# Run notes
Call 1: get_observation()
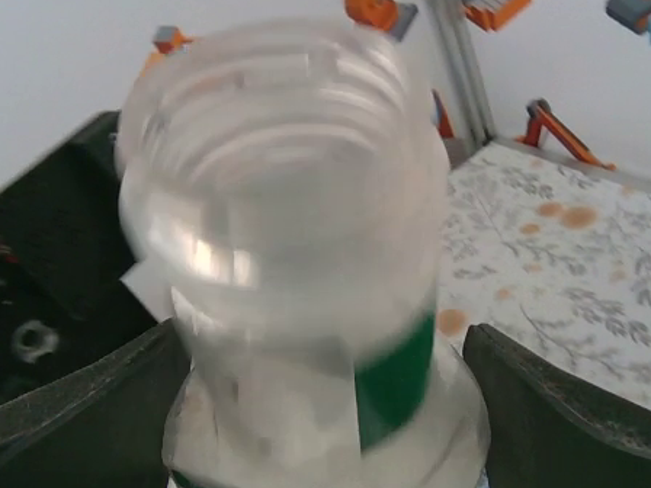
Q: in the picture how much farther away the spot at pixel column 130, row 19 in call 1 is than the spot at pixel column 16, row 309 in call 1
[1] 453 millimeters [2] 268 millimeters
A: [1] 453 millimeters
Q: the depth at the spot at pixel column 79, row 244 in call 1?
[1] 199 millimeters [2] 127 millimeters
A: [1] 199 millimeters
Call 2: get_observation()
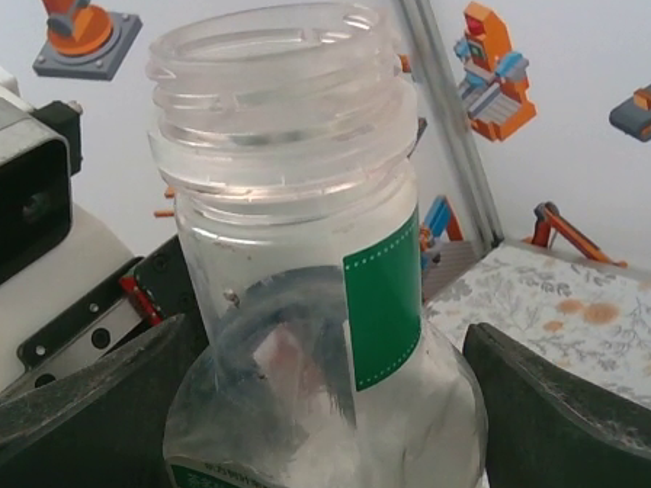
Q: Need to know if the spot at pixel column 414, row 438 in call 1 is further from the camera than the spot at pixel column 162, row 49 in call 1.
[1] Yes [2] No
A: [2] No
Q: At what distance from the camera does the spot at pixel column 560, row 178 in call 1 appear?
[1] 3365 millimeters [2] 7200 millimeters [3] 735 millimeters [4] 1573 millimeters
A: [3] 735 millimeters
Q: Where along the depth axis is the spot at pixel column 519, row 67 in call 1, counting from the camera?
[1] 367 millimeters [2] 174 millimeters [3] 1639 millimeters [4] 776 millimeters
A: [4] 776 millimeters
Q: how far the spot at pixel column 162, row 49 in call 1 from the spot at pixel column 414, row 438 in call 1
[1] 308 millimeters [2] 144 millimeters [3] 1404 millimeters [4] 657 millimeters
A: [4] 657 millimeters
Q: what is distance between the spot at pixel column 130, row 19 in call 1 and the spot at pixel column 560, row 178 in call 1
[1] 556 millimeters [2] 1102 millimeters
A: [1] 556 millimeters
